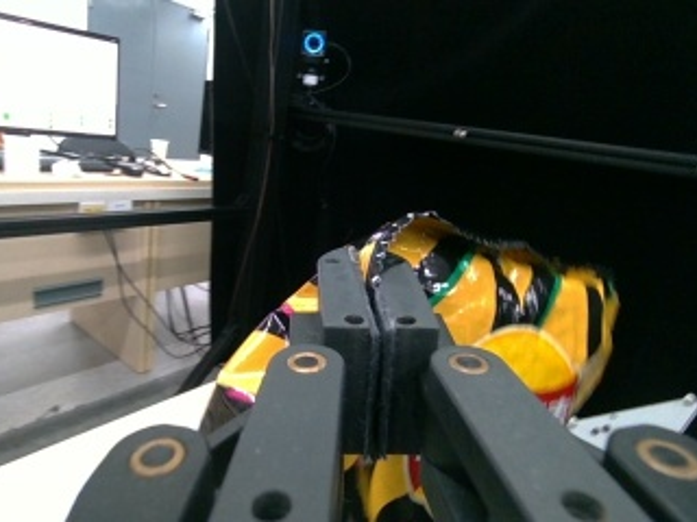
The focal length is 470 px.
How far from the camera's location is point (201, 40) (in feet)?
15.044

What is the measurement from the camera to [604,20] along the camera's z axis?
1.026 metres

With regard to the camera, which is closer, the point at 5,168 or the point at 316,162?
the point at 5,168

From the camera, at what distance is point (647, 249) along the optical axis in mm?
1052

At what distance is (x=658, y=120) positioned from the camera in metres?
1.001

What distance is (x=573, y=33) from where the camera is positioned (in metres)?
1.065

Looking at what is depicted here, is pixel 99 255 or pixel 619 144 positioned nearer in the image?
pixel 619 144

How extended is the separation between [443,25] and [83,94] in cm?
121.6

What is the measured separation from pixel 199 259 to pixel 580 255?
1270 millimetres

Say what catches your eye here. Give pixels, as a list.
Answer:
- chips bag (504, 316)

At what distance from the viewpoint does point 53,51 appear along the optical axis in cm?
146.8

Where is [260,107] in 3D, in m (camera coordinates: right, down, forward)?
(-0.269, -0.464, 1.412)

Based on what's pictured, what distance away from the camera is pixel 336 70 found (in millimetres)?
1461

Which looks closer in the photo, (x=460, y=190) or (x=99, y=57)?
(x=460, y=190)

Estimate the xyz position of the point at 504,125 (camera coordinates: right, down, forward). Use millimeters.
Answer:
(378, -333, 1187)

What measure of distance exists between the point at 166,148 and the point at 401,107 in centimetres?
116.1

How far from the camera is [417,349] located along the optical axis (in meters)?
0.084

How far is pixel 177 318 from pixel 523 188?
4.482ft
